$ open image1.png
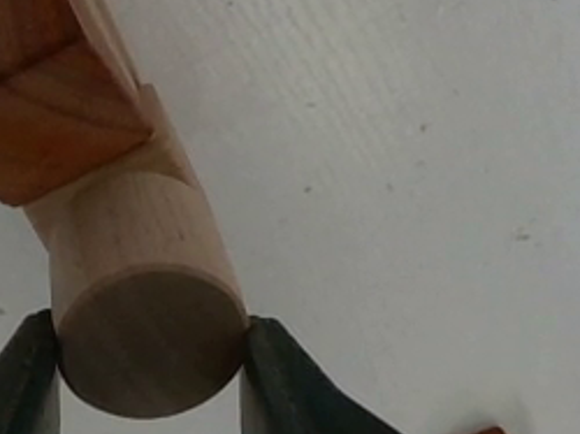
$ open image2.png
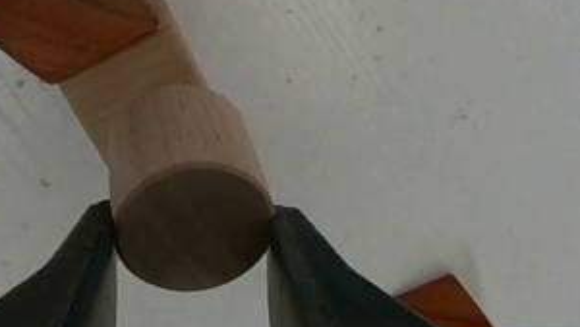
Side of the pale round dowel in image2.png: left.
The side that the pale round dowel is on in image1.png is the left.
